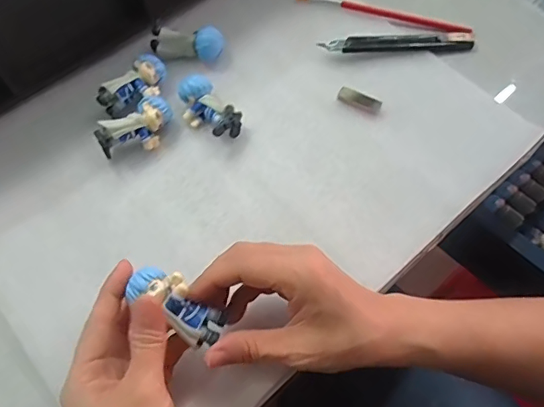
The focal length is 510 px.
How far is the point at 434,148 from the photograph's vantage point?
421 mm

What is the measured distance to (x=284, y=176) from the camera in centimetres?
40.6

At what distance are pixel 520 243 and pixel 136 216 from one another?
1.310ft

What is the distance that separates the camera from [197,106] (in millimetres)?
416

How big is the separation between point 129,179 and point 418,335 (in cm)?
24.2

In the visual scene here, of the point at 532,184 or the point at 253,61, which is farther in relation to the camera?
the point at 532,184

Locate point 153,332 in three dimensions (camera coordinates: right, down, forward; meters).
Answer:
(-0.063, 0.069, 0.271)

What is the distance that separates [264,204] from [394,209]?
101 mm

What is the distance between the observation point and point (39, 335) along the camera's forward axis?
0.337 metres

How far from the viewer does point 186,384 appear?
321 millimetres

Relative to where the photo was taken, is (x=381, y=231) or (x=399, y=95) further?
(x=399, y=95)

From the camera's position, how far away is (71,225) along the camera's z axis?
38.0cm

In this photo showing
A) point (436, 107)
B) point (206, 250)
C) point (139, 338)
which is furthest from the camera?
point (436, 107)

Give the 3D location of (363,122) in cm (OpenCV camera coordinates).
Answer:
(7.7, -6.9, 42.7)

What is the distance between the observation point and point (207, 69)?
45.6 cm

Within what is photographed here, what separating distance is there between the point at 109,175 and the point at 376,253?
21.6 centimetres

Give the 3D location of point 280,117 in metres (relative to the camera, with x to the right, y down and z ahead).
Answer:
(0.007, -0.073, 0.429)

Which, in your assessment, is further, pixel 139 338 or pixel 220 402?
pixel 220 402

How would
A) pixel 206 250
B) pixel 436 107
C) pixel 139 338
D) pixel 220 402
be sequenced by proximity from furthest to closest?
pixel 436 107, pixel 206 250, pixel 220 402, pixel 139 338

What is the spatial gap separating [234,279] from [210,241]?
90 mm

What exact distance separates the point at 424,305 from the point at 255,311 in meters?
0.108

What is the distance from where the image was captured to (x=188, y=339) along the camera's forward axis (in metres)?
0.293

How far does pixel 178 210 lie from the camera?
387mm
